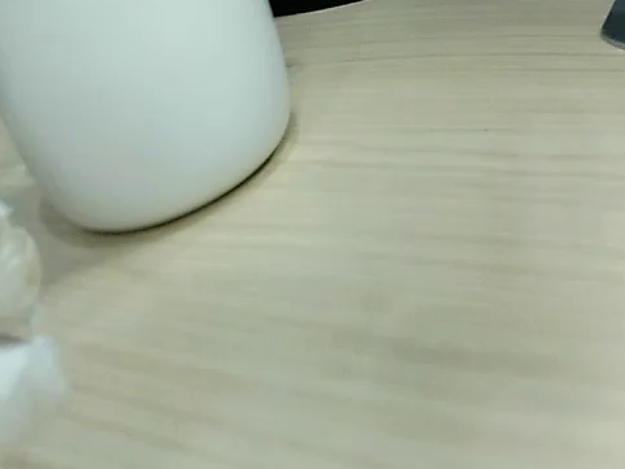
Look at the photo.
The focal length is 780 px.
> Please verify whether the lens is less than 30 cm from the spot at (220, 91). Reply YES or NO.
YES
